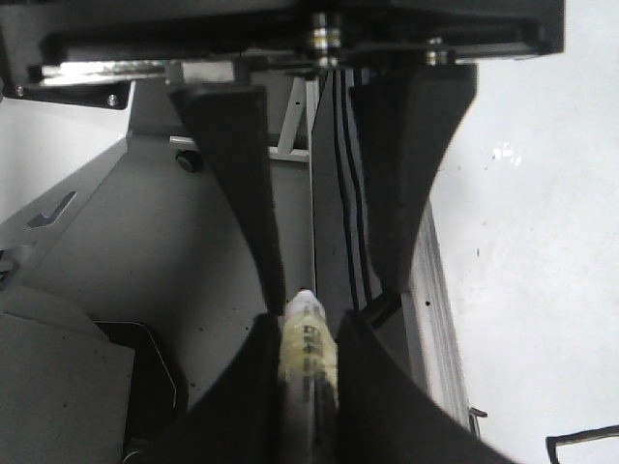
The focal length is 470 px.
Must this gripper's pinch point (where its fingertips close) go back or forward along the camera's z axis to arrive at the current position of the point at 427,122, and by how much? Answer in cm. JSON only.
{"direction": "forward", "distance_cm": 3.2}

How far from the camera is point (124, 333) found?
98.9cm

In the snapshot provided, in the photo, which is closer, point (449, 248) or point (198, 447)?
point (198, 447)

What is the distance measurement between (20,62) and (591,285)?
0.246 meters

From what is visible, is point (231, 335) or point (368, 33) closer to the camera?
point (368, 33)

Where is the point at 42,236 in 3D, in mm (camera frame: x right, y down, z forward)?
(-251, 13, 441)

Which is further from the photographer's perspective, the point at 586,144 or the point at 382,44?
the point at 586,144

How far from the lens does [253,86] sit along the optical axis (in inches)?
5.18

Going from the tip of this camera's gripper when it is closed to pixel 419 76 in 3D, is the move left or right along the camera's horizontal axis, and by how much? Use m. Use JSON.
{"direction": "right", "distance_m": 0.031}

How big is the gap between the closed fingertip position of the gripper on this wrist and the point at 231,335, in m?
1.035

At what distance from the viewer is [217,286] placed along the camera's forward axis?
45.97 inches

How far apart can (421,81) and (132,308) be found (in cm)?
109.2

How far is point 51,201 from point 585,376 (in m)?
0.408

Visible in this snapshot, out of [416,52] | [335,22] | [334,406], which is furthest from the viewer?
[416,52]

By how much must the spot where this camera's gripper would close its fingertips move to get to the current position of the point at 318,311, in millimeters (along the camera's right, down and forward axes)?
(1, -9, 0)

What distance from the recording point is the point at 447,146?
153mm

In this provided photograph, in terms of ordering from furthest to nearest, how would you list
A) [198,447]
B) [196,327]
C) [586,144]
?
1. [196,327]
2. [586,144]
3. [198,447]

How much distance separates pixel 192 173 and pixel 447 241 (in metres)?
1.130

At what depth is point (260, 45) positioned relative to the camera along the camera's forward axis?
5.05 inches

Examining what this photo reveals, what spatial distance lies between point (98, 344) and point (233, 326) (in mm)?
369

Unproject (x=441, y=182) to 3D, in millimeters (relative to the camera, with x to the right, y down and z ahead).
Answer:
(80, -25, 298)

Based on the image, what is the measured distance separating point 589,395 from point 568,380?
10 millimetres

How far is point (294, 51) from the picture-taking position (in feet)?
0.412

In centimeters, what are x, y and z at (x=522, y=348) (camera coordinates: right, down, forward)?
(10.4, 6.3, 23.7)

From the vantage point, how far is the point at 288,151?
1255 mm

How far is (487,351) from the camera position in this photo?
245 millimetres

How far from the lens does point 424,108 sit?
147mm
